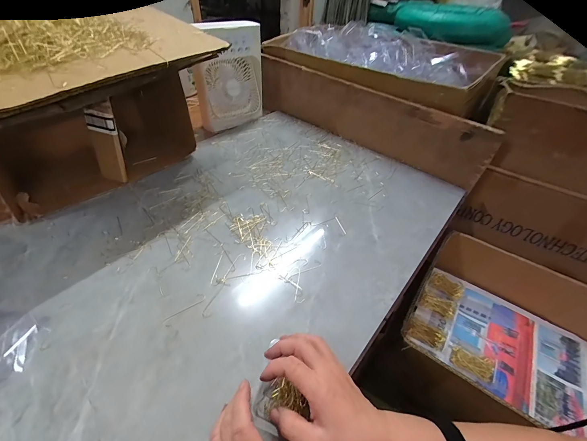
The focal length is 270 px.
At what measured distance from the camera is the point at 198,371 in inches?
13.07

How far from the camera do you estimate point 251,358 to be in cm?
34.5

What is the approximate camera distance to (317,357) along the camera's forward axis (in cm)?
29.8

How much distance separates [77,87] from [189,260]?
28.4cm

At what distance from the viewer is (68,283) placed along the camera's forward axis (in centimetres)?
40.7

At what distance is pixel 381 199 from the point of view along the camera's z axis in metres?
0.605

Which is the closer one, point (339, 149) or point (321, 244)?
point (321, 244)

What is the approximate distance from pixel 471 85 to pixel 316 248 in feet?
1.623

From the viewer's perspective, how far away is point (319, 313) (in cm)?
39.6

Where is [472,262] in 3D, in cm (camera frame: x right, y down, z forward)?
(43.3, 10.1, 66.0)

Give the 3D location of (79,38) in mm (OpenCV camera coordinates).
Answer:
(-324, -275, 413)

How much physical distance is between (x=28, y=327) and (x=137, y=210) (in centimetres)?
23.7

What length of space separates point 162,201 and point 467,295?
0.730 meters

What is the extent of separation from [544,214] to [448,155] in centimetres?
27.5

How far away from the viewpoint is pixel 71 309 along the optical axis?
1.241ft

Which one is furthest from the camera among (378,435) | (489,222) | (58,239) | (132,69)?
(489,222)

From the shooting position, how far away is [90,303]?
0.386 metres

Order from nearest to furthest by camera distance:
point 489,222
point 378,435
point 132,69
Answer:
point 378,435
point 132,69
point 489,222

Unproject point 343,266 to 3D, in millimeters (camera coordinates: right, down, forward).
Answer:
(84, 79, 462)

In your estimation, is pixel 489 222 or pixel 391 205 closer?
pixel 391 205

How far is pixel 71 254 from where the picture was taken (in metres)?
0.448

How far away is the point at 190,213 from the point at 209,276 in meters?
0.162

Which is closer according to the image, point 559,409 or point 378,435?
point 378,435
